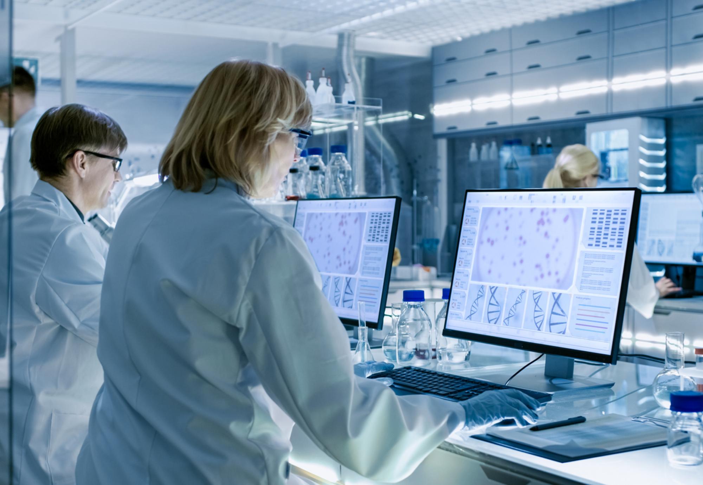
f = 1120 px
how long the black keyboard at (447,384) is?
0.42 m

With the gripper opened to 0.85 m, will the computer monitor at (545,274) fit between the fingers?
yes

